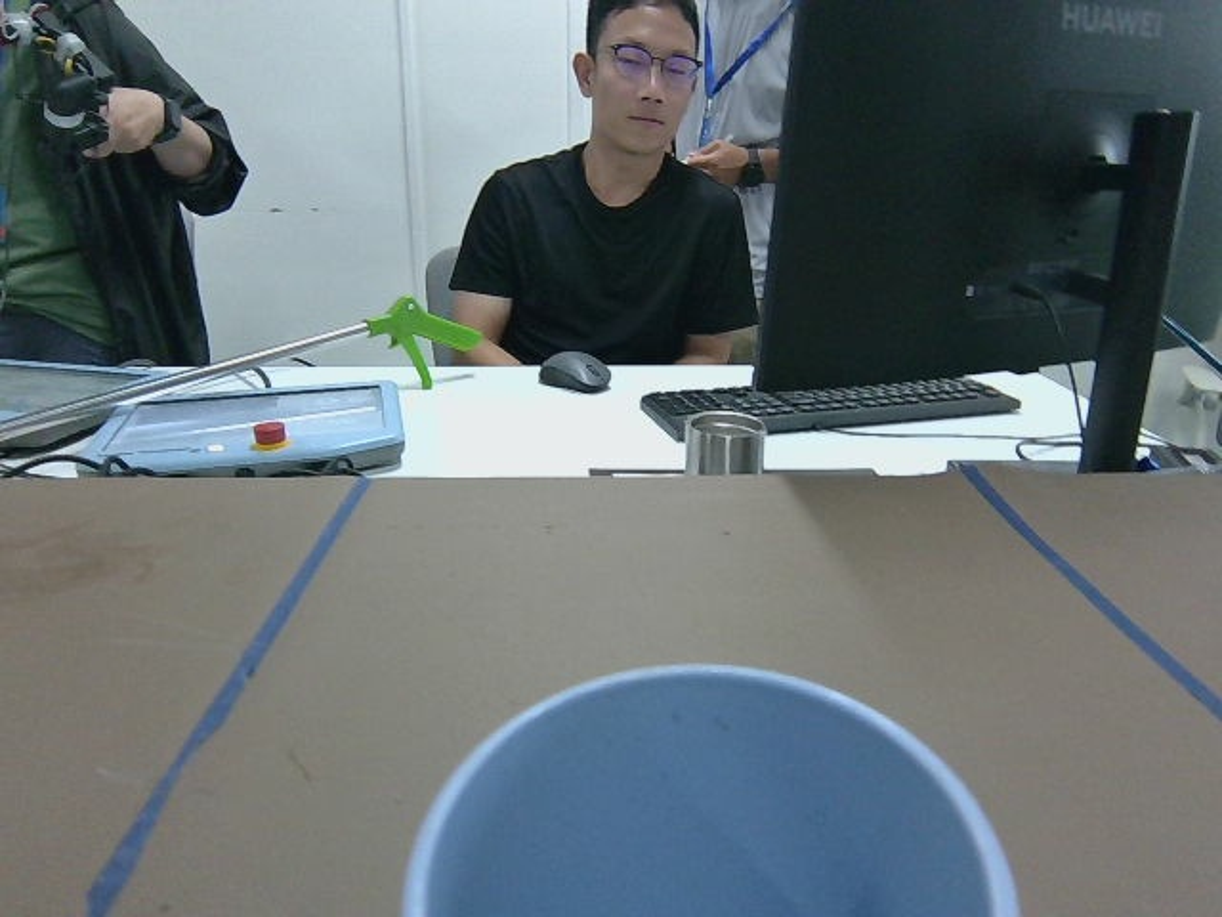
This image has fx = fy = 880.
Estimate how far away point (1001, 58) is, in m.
0.62
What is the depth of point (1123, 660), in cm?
38.8
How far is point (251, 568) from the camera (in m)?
0.46
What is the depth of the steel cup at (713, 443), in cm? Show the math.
Real span: about 5.7 cm
Endpoints: (684, 443), (764, 443)
Span in the image = 764 - 684 = 80 px
Distance = focal length * real span / span in the image = 880 * 5.7 / 80 = 62.7 cm
